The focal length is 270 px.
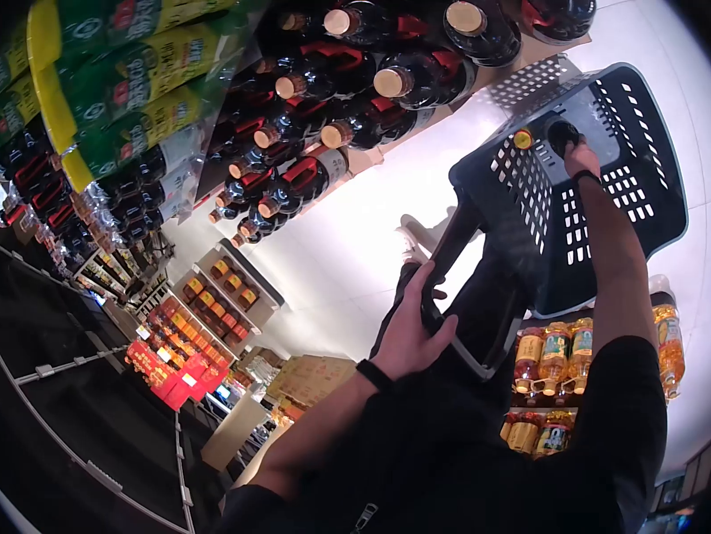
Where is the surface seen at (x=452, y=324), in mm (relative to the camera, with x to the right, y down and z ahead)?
(132, 77, 350)

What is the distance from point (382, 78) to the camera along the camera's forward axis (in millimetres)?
230

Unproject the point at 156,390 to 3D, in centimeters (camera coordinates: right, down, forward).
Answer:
(-204.9, 126.2, 205.2)

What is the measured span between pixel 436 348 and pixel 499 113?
0.870 metres

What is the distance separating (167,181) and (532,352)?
58.96 inches

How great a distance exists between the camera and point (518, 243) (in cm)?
51.0

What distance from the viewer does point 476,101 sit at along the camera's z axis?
781 mm

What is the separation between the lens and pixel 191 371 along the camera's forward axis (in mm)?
2174

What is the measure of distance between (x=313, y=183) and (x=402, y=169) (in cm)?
72.8

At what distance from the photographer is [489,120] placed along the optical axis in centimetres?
79.7

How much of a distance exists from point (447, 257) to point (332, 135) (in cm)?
23.6

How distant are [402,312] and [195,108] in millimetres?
395

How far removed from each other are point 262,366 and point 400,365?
4805 mm

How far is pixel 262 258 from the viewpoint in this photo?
7.718ft

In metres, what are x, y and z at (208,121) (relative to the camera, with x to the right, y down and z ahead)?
(-0.236, -0.237, 0.351)

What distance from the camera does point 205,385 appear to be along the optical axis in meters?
2.258

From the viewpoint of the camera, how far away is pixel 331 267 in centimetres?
189.6

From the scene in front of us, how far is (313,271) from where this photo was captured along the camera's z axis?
206.1cm
